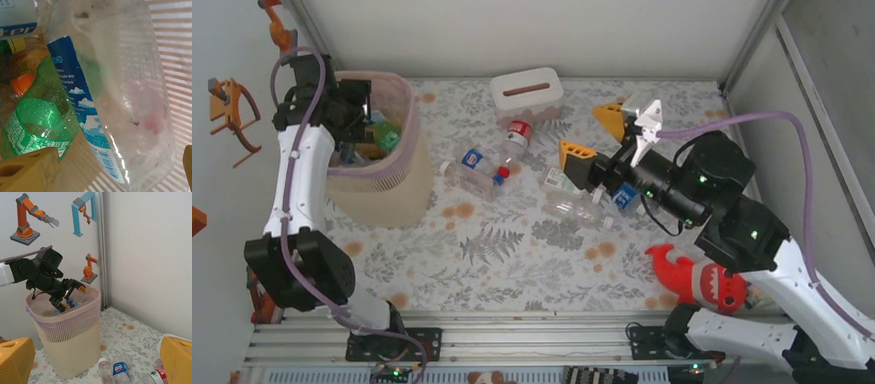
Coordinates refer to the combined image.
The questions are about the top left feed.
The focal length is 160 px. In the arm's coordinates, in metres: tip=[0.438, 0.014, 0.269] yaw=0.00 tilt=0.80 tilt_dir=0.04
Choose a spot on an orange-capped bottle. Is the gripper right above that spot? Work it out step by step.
Orange-capped bottle: pixel (23, 83)
Going straight down, the gripper lands at: (67, 116)
Error right in the picture ≈ -0.010 m
Error up in the picture ≈ 0.016 m
Picture right, in the arm's axes = (cos(yaw), sin(yaw)) = (cos(0.00), sin(0.00)) = (1.000, 0.000)
Picture up, in the arm's axes = (-sin(yaw), cos(yaw)) = (0.000, 1.000)
Move = error right × picture right + error up × picture up = -0.010 × (1.000, 0.000) + 0.016 × (0.000, 1.000) = (-0.010, 0.016) m
Target = tip + move = (0.438, 0.014) + (-0.010, 0.016) = (0.428, 0.030) m
Distance to move = √((-0.010)² + 0.016²) = 0.019 m
Lined up (within 0.02 m)? 0.019 < 0.02, so yes
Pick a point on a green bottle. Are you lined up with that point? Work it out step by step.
Green bottle: pixel (41, 118)
Going straight down, the gripper lands at: (67, 116)
Error right in the picture ≈ -0.017 m
Error up in the picture ≈ 0.002 m
Picture right, in the arm's axes = (cos(yaw), sin(yaw)) = (cos(0.00), sin(0.00)) = (1.000, 0.000)
Picture up, in the arm's axes = (-sin(yaw), cos(yaw)) = (0.000, 1.000)
Move = error right × picture right + error up × picture up = -0.017 × (1.000, 0.000) + 0.002 × (0.000, 1.000) = (-0.017, 0.002) m
Target = tip + move = (0.438, 0.014) + (-0.017, 0.002) = (0.421, 0.016) m
Distance to move = √((-0.017)² + 0.002²) = 0.017 m
Lined up (within 0.02 m)? 0.017 < 0.02, so yes
